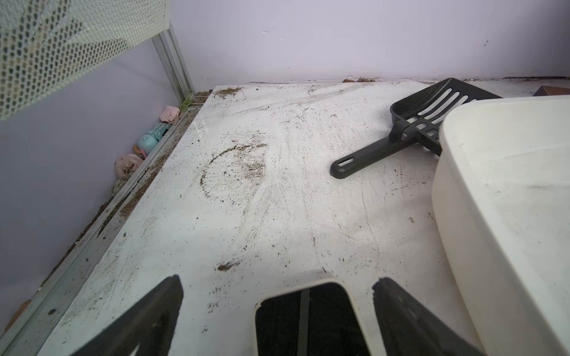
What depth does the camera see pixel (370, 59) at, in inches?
14 inches
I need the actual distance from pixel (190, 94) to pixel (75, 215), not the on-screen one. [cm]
29 centimeters
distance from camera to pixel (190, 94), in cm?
44 centimeters
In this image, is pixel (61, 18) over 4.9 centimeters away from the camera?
Yep
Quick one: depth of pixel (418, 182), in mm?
219 millimeters
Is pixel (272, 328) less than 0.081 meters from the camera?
Nope
